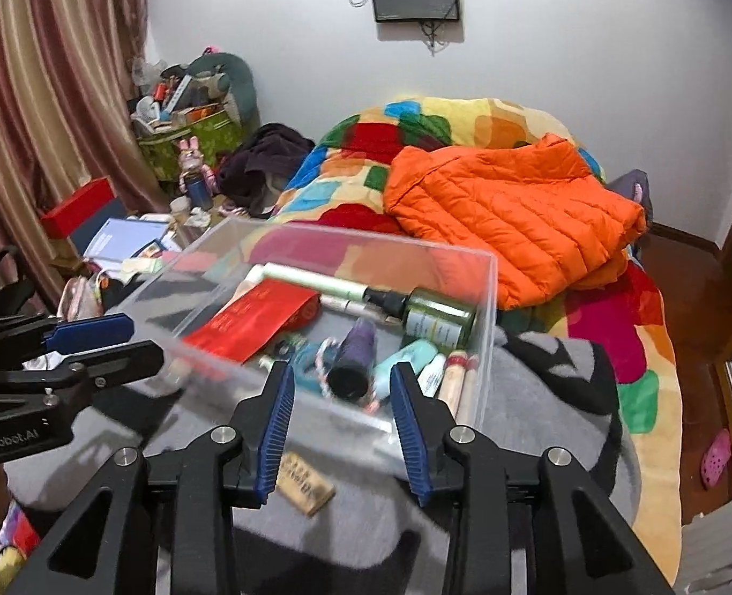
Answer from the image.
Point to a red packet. <253, 321>
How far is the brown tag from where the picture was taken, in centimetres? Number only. 17.1
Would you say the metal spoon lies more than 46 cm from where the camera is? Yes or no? Not in this picture
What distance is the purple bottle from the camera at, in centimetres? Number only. 20.9
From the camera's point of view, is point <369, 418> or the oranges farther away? Not visible
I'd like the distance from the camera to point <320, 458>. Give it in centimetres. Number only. 19.4
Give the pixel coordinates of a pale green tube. <319, 281>
